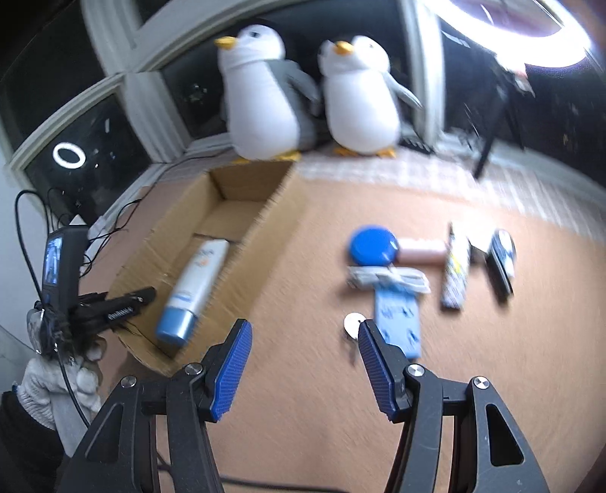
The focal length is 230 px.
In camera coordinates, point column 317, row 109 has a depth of 34.8cm.
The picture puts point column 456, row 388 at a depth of 6.4cm.
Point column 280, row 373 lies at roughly 18.7cm from the camera.
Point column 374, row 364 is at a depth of 8.5cm.
